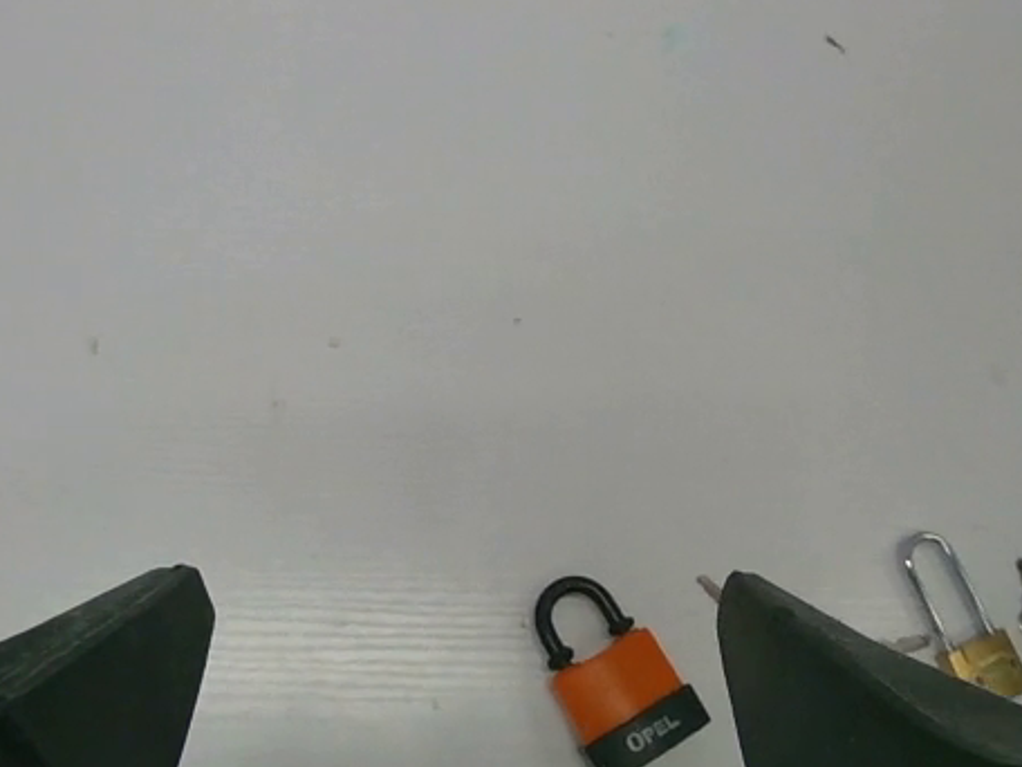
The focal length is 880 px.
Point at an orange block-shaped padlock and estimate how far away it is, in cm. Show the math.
Pixel: (628, 705)
Endpoints: (551, 583), (658, 754)
Size in the image = sqrt((658 - 551)^2 + (754 - 583)^2) = 202 px
Actual size: about 7.2 cm
Depth = focal length * actual size / size in the image = 880 * 7.2 / 202 = 31.4 cm
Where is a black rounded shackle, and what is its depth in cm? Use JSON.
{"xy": [570, 586], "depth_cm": 33.5}
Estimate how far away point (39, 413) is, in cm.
32.8
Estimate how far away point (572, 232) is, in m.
0.380
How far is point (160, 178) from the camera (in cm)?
35.9
